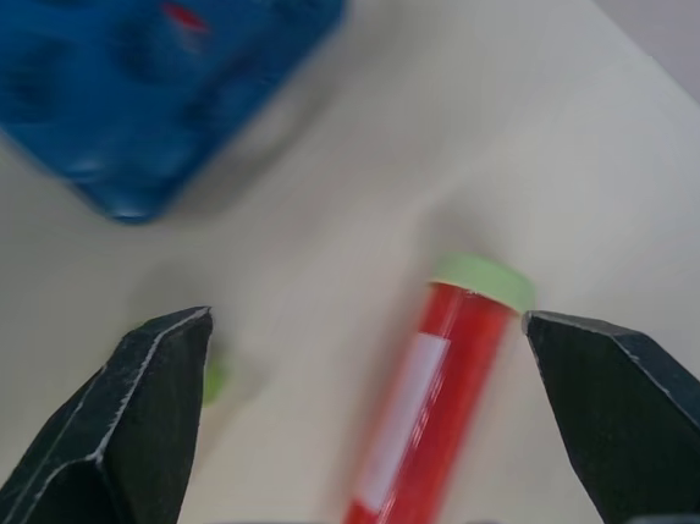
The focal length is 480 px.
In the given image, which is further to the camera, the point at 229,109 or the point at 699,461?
the point at 229,109

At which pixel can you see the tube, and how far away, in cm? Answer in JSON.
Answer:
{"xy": [422, 406], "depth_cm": 16.6}

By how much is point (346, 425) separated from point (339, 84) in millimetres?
129

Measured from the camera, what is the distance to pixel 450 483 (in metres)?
0.166

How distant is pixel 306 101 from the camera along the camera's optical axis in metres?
0.188

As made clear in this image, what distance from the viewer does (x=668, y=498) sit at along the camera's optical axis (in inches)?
2.55

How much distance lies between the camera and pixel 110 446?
56 mm

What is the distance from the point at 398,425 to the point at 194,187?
0.375 ft

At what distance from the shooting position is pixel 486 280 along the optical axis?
0.176 metres

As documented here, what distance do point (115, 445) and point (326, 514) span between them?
0.126 m

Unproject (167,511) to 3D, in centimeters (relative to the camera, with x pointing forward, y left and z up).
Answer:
(7.0, 2.7, -3.8)

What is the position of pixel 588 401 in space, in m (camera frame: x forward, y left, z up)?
(0.082, -0.040, -0.024)

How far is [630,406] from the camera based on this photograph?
0.071 meters

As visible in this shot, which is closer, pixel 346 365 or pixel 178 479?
pixel 178 479

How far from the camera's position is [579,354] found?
0.277 feet

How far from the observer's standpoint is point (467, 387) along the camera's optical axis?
168 mm

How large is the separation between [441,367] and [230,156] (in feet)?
0.360

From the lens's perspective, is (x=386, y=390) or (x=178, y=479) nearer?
(x=178, y=479)
